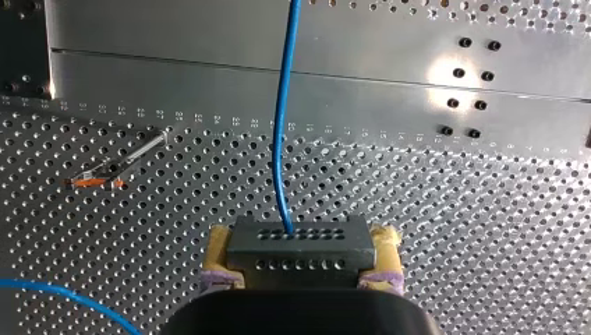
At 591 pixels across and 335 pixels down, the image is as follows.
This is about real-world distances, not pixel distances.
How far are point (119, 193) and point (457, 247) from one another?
397 mm

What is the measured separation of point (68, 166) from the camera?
46.6cm

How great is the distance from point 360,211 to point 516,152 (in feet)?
0.599

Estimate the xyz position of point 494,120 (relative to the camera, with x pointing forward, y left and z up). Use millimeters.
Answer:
(453, -212, 63)

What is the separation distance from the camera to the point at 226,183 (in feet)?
1.546

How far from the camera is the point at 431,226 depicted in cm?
49.1

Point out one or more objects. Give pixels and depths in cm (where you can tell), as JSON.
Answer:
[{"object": "blue cable", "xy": [278, 140]}, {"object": "perforated table", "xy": [452, 231], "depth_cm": 49.4}, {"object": "dark connector", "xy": [298, 244]}]

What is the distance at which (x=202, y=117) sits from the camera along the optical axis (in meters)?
0.449

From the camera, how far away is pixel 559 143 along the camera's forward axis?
1.515 ft

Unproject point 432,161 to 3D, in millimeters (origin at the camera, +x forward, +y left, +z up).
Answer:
(470, -151, 20)

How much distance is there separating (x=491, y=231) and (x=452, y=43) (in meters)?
0.220

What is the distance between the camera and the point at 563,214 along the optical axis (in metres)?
0.488

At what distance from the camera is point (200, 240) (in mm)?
492

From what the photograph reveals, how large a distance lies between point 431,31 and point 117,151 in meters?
0.353

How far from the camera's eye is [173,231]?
1.599 ft
